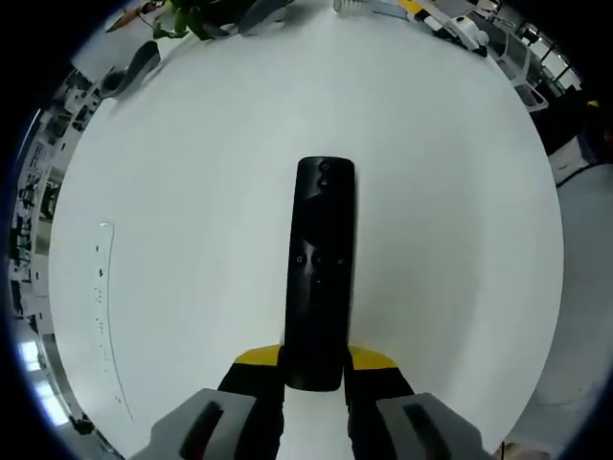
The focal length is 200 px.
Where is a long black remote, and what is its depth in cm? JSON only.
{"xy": [320, 270], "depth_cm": 10.7}
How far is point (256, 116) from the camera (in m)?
0.15
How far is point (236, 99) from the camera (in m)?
0.15
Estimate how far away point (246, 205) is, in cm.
13.6
